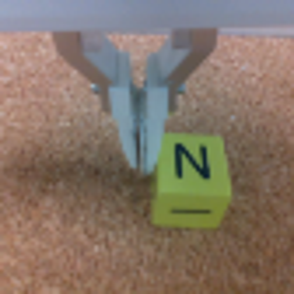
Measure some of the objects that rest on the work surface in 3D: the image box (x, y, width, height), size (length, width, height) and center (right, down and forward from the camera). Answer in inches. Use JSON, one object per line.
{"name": "yellow letter cube", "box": [150, 133, 81, 95], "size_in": [1.4, 1.4, 1.4], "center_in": [0.8, 0.7, 7.4]}

